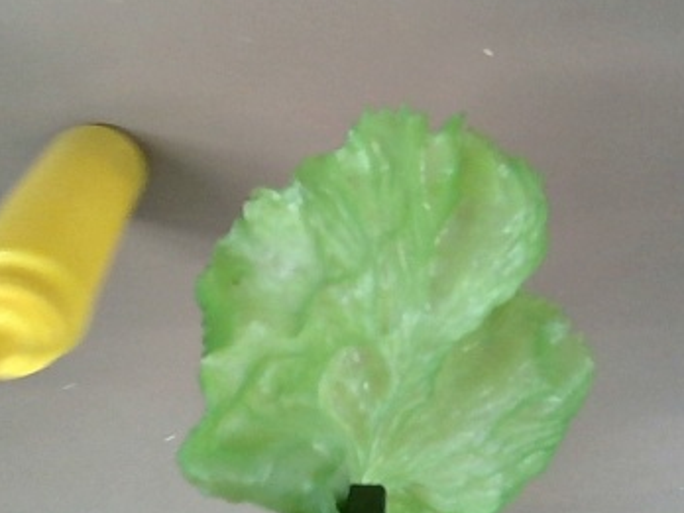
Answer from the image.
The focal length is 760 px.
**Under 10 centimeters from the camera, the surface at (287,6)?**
No

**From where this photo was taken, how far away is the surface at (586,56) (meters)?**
0.361 meters

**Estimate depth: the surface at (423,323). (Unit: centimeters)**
16.9 centimeters

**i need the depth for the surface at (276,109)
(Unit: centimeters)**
37.6 centimeters

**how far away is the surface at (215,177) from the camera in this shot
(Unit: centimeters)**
39.3 centimeters

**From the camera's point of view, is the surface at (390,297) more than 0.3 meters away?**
No

